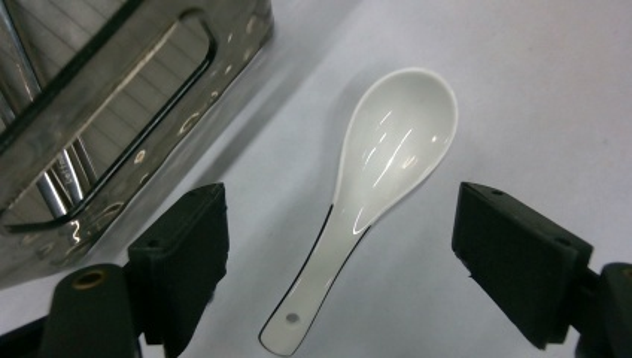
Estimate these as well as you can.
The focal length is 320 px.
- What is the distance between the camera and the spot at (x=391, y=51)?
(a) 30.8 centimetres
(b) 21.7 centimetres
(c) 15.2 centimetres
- (c) 15.2 centimetres
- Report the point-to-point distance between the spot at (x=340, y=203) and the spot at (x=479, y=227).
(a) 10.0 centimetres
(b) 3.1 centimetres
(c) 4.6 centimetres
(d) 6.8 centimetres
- (d) 6.8 centimetres
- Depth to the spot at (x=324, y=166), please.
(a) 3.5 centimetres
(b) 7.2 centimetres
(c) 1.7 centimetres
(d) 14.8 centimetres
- (d) 14.8 centimetres
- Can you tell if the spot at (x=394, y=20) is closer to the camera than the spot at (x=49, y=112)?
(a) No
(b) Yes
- (a) No
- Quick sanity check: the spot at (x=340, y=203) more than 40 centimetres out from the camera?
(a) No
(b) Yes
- (a) No
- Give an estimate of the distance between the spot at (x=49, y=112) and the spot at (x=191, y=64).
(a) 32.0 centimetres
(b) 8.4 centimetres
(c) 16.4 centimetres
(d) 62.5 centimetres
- (b) 8.4 centimetres
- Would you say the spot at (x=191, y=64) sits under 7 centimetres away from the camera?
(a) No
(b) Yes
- (a) No
